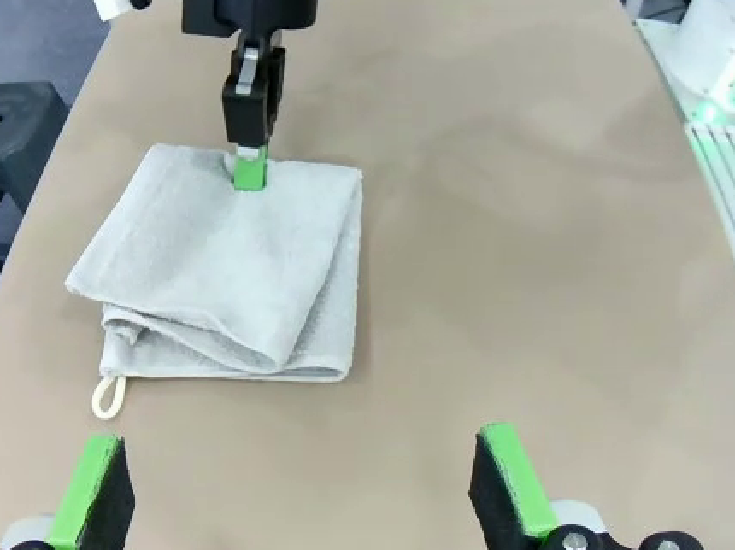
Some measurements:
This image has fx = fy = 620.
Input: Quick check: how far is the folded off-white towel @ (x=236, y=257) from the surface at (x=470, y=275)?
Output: 167 mm
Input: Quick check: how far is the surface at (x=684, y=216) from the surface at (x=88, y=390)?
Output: 490 mm
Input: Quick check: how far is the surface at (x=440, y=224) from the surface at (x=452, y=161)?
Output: 69 mm
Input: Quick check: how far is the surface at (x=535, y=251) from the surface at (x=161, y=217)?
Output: 278 mm
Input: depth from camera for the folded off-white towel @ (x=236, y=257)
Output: 421 mm
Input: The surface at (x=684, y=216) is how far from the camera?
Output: 486 mm
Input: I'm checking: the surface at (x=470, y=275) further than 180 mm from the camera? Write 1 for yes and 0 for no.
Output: 1
